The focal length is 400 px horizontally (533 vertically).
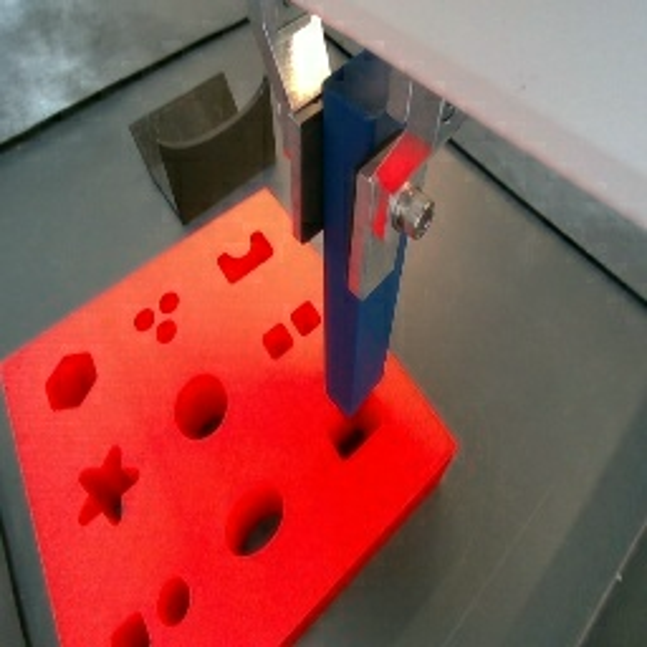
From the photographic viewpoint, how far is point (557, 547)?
26.7 centimetres

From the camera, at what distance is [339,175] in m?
0.13

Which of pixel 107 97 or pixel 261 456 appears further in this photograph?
pixel 107 97

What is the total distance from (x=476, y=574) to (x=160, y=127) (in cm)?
44.1

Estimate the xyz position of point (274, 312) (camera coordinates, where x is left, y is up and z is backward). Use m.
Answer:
(0.031, 0.008, -0.296)

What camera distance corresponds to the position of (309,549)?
225 millimetres

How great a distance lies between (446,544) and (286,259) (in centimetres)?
19.6

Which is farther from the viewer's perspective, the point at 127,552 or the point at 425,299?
the point at 425,299

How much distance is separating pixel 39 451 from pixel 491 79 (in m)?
0.29

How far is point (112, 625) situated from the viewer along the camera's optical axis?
0.21 m

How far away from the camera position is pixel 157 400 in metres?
0.27

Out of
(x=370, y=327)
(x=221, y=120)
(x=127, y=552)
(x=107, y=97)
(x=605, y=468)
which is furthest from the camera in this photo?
(x=107, y=97)

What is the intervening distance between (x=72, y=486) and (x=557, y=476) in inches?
13.05

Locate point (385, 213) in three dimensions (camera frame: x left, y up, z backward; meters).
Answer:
(-0.019, 0.023, -0.108)

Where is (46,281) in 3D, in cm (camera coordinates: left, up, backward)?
(26.2, 3.2, -38.1)

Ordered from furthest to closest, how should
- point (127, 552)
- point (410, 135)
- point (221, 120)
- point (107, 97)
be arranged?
point (107, 97) > point (221, 120) > point (127, 552) > point (410, 135)

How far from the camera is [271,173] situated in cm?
44.1

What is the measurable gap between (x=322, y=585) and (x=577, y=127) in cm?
20.7

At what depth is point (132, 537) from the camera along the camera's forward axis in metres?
0.23

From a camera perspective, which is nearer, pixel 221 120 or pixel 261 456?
pixel 261 456

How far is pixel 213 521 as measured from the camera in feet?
0.76

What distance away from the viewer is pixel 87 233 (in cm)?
40.7

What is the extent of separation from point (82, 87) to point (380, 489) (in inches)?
20.39
